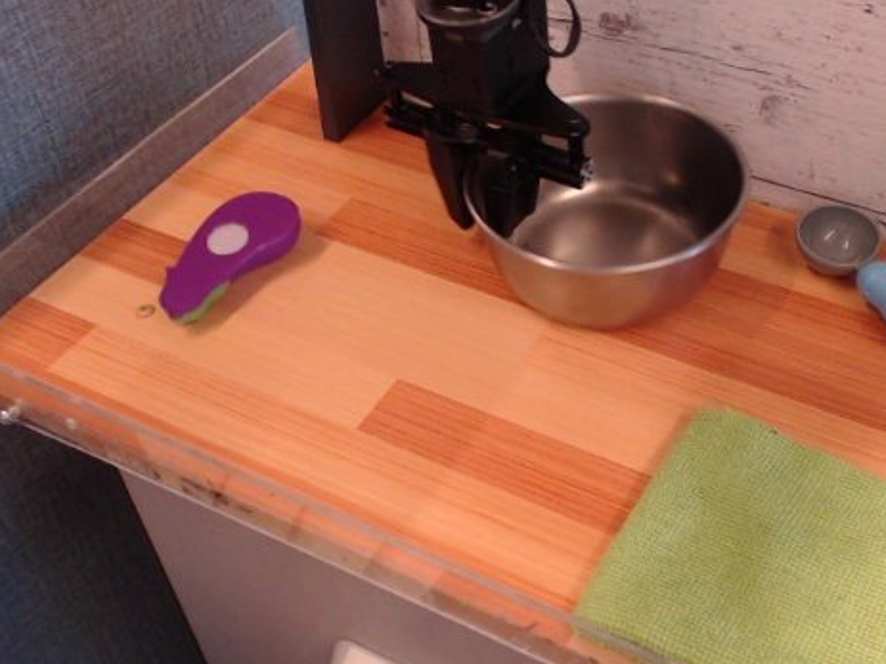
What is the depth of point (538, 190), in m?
0.514
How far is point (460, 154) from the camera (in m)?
0.503
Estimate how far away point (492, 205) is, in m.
0.500
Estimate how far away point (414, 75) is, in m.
0.494
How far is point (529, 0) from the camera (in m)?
0.463
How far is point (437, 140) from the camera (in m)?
0.492
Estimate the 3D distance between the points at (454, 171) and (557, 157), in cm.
5.2
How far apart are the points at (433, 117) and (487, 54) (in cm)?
5.4
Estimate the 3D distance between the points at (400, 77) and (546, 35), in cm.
6.4
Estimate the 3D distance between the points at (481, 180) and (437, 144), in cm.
3.8
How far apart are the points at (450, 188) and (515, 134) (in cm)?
4.5
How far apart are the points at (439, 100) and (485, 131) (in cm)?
2.5
